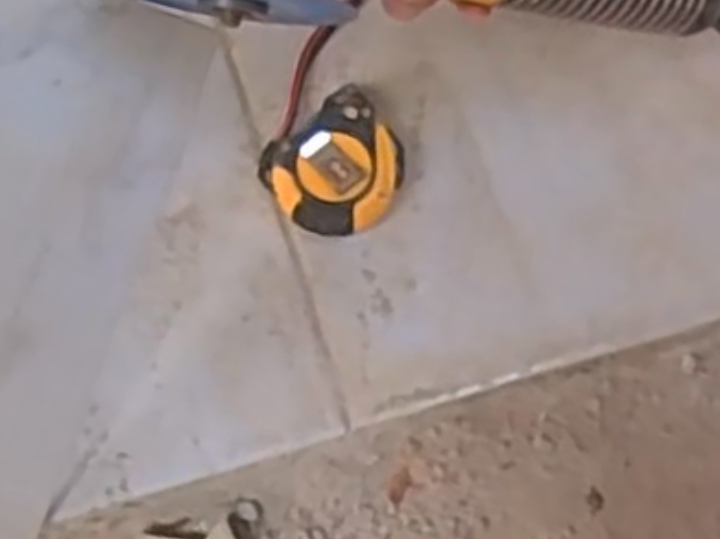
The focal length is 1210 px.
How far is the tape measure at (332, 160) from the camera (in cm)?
63.9
